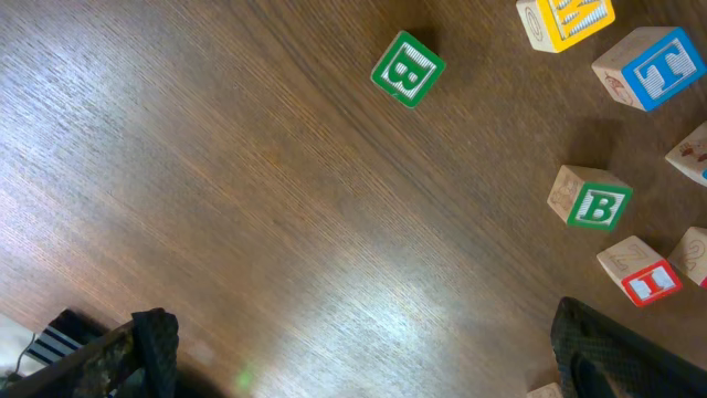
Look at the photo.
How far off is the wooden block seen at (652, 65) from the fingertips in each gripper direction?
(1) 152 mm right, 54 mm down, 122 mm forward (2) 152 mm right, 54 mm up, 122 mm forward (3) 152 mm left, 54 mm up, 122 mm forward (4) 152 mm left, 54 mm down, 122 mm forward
(2)

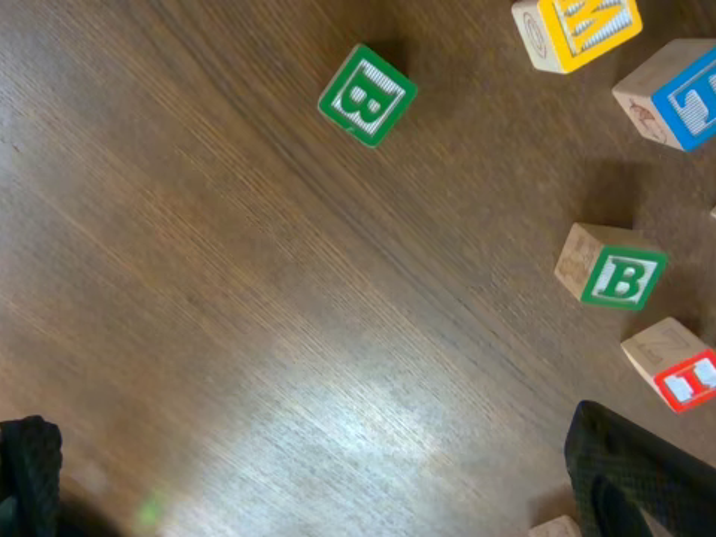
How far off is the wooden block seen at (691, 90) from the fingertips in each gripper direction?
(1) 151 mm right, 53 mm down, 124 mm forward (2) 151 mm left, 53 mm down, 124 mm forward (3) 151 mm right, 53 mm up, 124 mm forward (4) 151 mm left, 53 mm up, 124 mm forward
(3)

